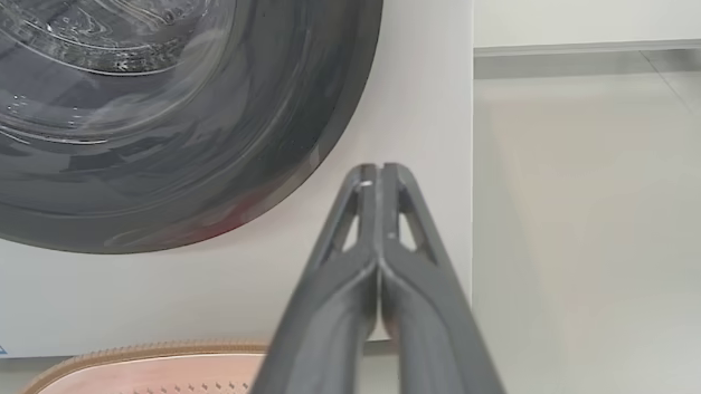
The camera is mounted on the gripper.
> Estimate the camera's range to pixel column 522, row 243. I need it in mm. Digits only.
725
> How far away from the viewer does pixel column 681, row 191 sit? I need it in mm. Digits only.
759
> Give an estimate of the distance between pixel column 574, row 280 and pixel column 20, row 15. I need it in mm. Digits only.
627
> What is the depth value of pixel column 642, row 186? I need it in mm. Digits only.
779
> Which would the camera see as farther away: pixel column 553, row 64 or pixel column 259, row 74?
pixel column 553, row 64
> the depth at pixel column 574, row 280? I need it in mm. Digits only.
662
